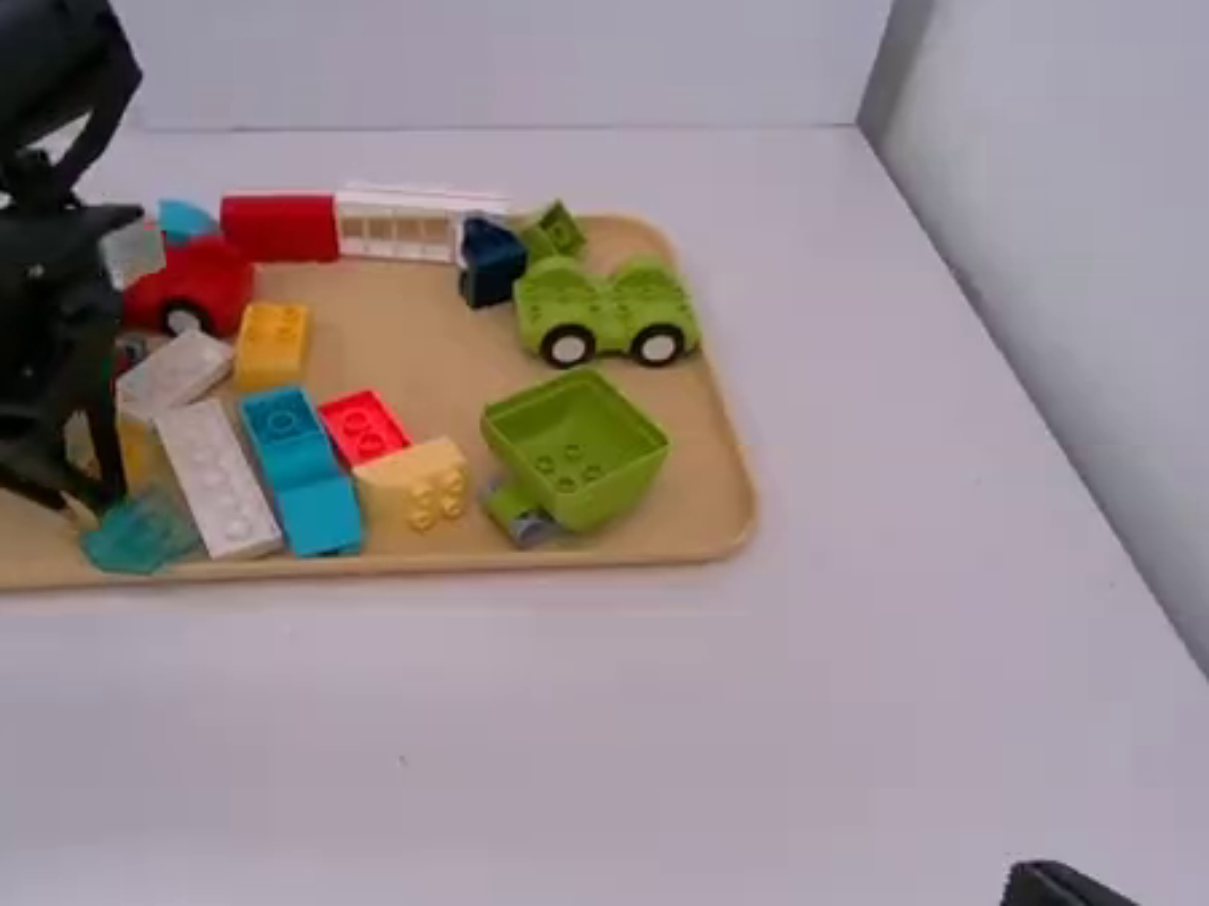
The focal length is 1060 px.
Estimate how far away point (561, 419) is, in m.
0.498
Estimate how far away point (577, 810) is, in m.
0.399
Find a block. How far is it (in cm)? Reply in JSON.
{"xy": [215, 478], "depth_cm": 47.7}
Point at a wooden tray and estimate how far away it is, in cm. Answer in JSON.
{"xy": [395, 328], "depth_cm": 57.7}
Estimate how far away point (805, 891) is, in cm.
38.2
